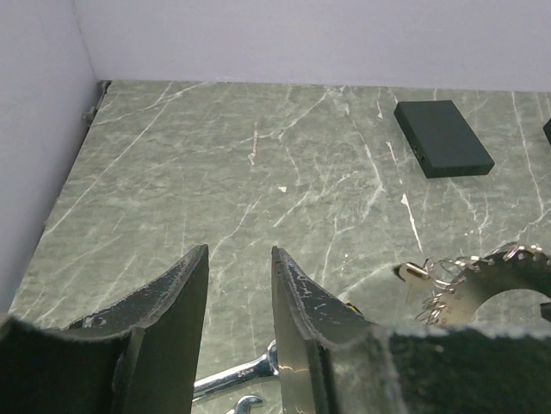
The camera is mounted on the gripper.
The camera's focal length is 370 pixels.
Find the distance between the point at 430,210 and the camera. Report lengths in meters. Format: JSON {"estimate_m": 0.540}
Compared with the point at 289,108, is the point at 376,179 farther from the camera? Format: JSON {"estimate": false}
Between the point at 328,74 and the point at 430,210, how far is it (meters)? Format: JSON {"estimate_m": 0.332}
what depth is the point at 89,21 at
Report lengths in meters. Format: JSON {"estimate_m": 0.624}
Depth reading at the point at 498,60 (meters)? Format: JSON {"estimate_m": 0.701}
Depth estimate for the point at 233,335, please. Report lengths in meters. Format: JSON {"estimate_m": 0.410}
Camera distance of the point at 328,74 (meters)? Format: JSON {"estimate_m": 0.713}
